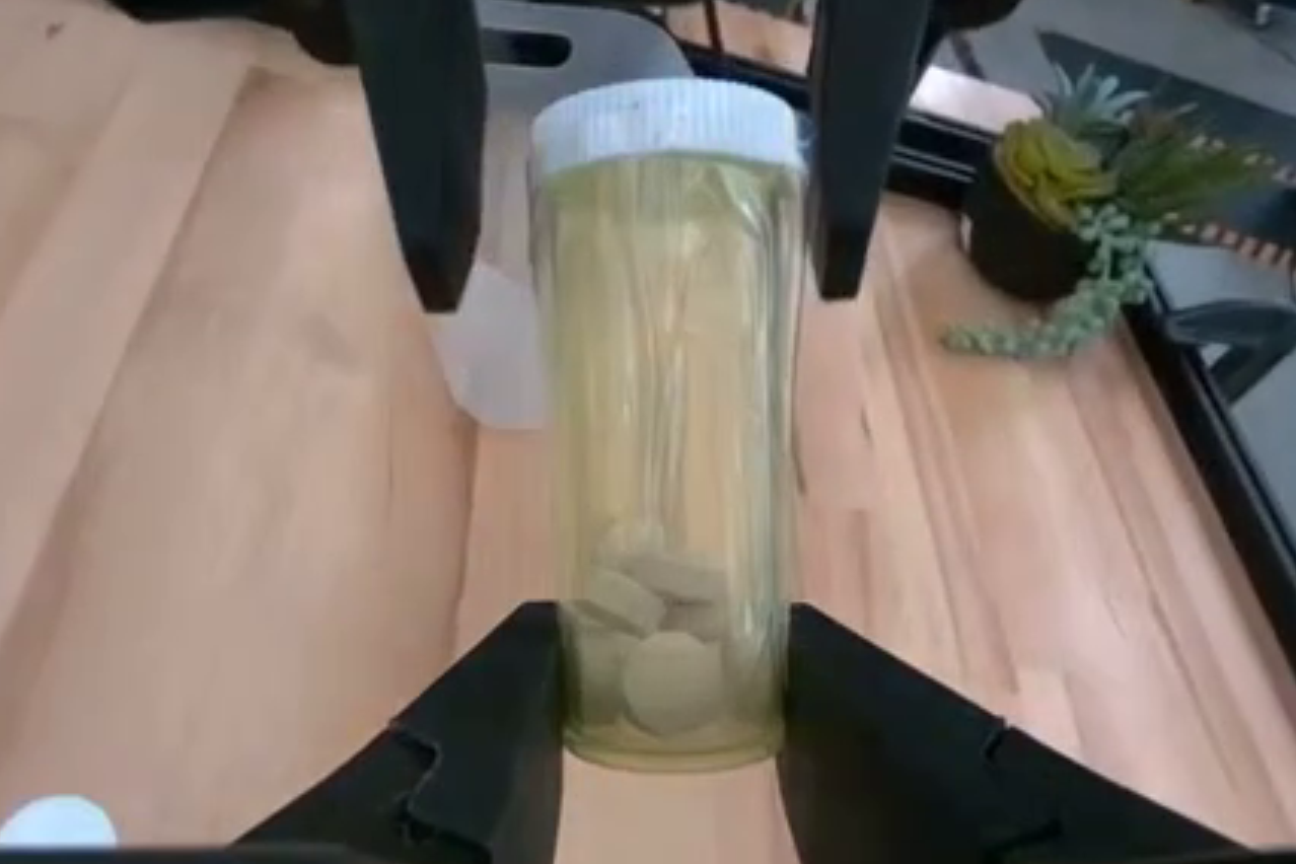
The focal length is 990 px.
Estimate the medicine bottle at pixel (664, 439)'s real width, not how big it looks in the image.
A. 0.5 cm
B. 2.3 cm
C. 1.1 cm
B
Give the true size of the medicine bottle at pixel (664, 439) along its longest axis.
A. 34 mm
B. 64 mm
B
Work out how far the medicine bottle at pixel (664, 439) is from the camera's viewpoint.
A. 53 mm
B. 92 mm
B
